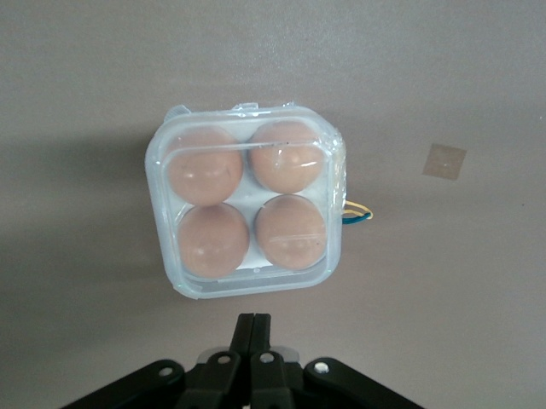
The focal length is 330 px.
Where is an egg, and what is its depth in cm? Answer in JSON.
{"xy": [288, 223], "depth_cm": 18.9}
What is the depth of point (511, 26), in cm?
22.2
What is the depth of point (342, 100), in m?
0.221
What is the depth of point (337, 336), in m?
0.283
